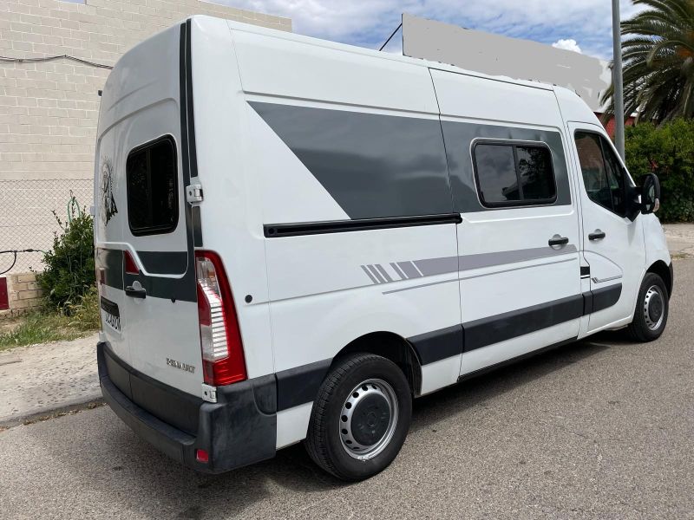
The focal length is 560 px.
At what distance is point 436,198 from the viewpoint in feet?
12.2

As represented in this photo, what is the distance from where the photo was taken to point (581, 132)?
16.5 ft

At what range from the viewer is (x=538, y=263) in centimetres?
445

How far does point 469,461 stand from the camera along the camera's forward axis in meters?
3.55

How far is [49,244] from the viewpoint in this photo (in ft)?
33.3

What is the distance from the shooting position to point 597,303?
5016 millimetres

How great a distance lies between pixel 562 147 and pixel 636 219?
1331 millimetres

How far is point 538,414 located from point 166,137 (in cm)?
325

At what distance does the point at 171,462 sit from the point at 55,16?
31.6ft

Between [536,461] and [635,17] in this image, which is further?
[635,17]

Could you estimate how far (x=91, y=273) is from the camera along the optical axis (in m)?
8.34

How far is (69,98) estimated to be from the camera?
1043cm

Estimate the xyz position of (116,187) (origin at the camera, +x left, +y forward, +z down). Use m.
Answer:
(1.50, 3.65, -0.47)

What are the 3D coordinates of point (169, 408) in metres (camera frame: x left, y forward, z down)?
(0.98, 3.09, 0.82)

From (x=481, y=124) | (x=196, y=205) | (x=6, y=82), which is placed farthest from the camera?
(x=6, y=82)

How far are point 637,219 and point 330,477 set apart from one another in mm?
3972

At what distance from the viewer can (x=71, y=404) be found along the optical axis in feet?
16.4

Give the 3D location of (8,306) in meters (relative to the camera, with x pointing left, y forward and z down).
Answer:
(4.94, 8.16, 0.68)

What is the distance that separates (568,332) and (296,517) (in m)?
2.90

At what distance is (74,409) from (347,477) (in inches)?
116

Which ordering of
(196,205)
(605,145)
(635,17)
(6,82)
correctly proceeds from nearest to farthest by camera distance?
(196,205) → (605,145) → (6,82) → (635,17)

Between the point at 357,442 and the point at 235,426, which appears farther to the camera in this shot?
the point at 357,442
